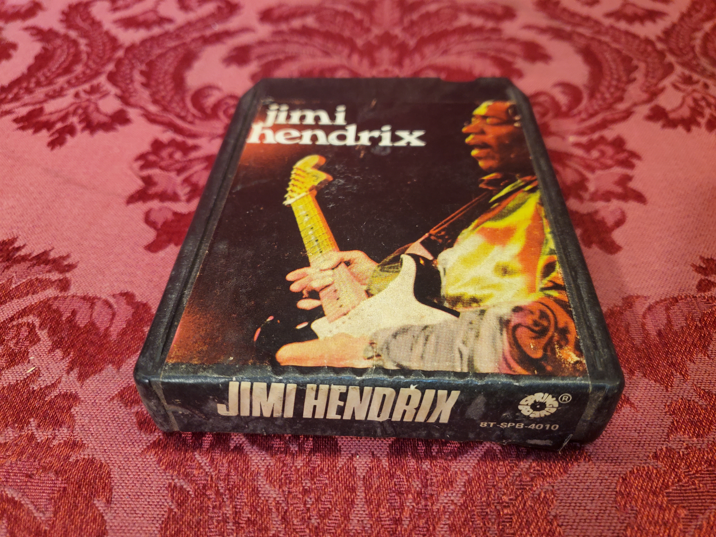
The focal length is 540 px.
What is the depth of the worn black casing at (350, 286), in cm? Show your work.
Opposite edges: (135, 373), (623, 376)
Real size ≈ 15.1 cm
Size in pixels = √((623 - 135)² + (376 - 373)²) = 488 px
Distance from the camera = focal length · real size / size in pixels = 540 · 15.1 / 488 = 16.7 cm
